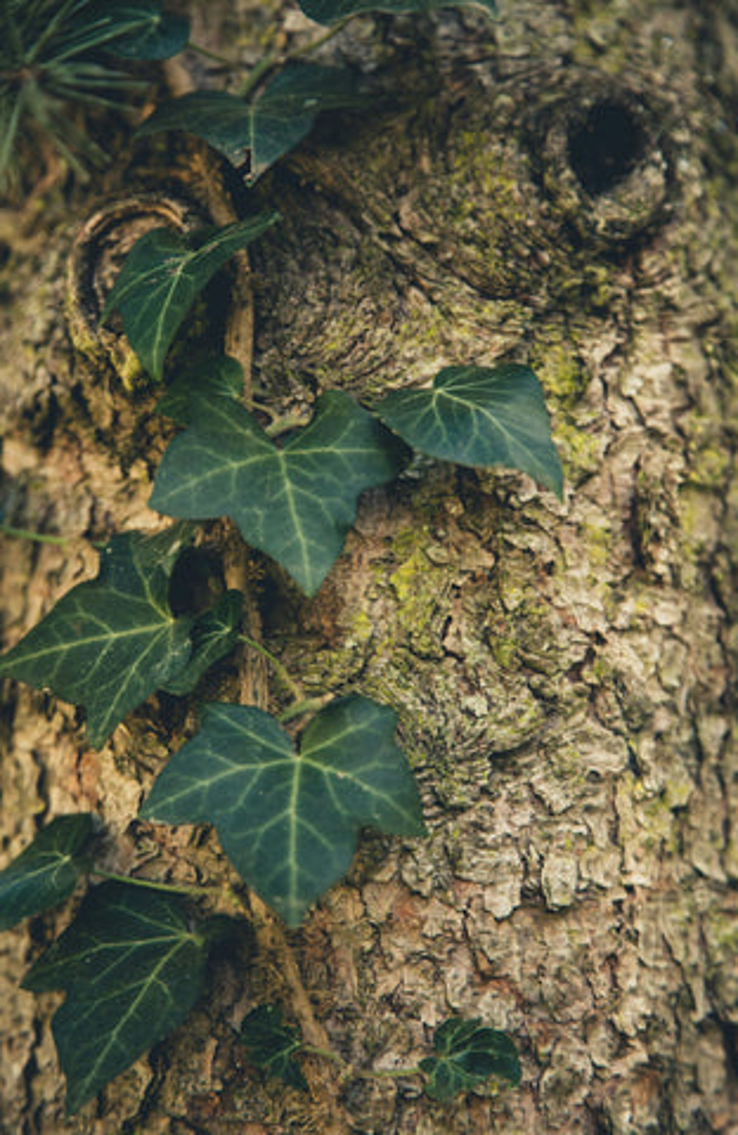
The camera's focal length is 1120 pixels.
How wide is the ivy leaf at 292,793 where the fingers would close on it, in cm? About 5.1 centimetres.
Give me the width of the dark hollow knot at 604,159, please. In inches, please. roughly 1.2 inches
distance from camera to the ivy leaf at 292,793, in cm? Its depth is about 21.5 centimetres.
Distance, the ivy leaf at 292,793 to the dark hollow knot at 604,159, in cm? roughly 16.7 centimetres
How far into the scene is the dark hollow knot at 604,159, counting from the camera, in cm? 26.8 centimetres or so.
